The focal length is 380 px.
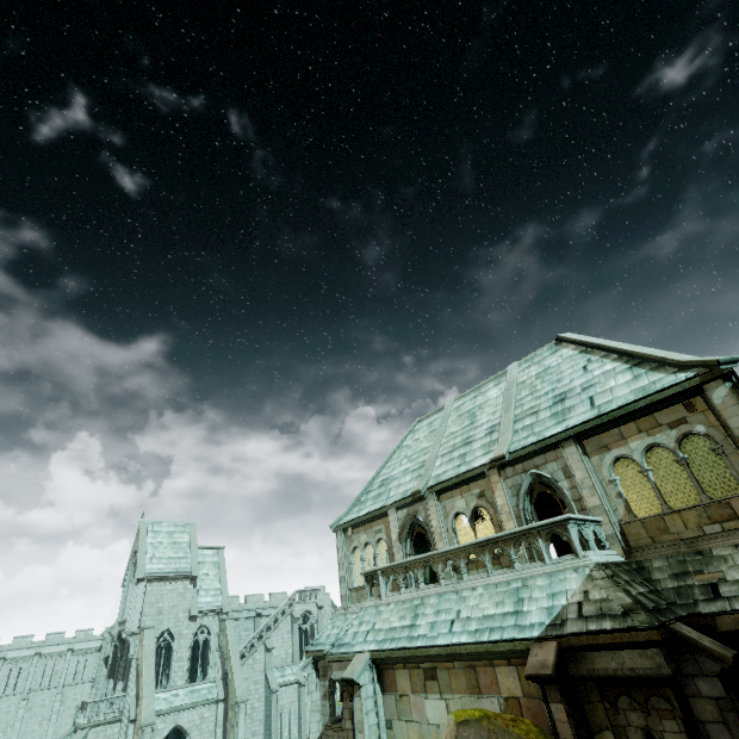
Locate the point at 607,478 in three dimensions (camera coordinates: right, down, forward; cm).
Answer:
(763, 353, 1234)

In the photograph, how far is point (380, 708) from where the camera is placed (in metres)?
12.4

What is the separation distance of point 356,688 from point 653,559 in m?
10.0

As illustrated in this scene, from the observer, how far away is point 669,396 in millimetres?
11472

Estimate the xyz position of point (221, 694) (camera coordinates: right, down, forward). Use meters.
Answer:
(-12.96, 28.43, 33.26)

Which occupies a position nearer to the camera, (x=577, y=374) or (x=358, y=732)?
(x=358, y=732)

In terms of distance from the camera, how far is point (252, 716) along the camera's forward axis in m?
35.4

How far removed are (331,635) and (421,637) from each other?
8.58 meters

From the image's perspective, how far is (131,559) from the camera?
122ft

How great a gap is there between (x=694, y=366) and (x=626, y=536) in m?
5.47

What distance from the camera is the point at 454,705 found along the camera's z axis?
35.4ft

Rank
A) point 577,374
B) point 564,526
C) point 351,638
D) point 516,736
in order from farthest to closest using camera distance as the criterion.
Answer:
point 577,374 > point 351,638 > point 564,526 > point 516,736

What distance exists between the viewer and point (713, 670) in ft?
24.9

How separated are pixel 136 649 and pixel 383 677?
3062cm

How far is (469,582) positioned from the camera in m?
12.4

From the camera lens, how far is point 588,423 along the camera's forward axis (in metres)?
13.0

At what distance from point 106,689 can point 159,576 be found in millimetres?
10853

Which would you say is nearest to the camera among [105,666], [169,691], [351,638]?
[351,638]

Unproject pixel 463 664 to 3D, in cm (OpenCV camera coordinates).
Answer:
(266, 842, 1091)

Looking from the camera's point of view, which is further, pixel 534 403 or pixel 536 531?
pixel 534 403

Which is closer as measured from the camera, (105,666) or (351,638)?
(351,638)

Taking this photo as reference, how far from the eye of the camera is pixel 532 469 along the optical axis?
46.4 ft

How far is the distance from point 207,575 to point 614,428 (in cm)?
4104
